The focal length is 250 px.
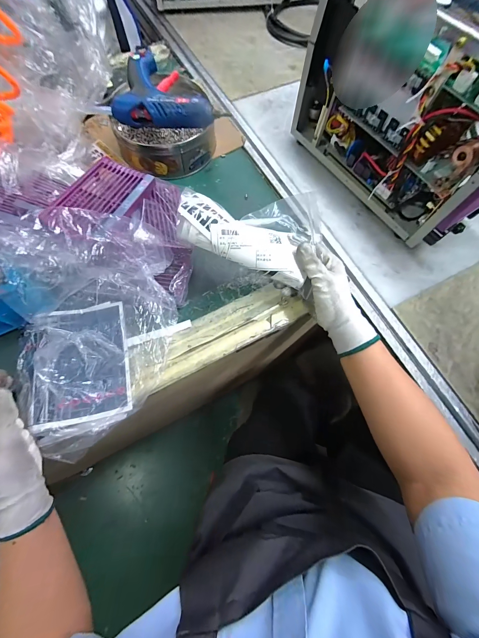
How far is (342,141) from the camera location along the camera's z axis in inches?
18.61

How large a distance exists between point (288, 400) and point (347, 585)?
12.27 inches

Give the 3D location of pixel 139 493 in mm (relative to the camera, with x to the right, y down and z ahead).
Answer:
(-383, 672, 967)

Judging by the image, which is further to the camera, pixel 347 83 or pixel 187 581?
pixel 347 83

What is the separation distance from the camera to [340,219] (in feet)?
1.538

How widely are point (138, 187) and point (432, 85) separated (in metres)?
0.409

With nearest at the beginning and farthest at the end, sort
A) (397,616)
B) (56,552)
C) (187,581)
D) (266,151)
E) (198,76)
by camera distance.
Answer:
(397,616), (187,581), (56,552), (266,151), (198,76)

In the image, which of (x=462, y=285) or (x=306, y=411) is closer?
(x=462, y=285)

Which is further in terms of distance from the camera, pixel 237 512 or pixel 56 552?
pixel 237 512

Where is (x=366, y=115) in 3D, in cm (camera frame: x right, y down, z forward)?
(20.6, -32.9, 40.7)

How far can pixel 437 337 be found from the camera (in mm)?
399

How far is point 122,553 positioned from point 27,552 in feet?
2.910

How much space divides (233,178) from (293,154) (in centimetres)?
14.8

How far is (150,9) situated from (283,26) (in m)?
0.396

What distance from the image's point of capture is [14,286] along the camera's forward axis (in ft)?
1.003

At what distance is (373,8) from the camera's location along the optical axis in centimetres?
34.0

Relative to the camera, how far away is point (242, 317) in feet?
1.266

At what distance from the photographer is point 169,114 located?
41.5 centimetres

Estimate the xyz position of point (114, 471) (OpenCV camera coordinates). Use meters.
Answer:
(-0.488, 0.597, 0.986)

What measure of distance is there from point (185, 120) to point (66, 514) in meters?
1.305

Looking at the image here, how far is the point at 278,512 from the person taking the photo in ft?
1.466

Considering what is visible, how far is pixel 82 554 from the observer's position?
0.909 metres

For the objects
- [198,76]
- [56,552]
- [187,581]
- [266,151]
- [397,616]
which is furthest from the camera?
[198,76]
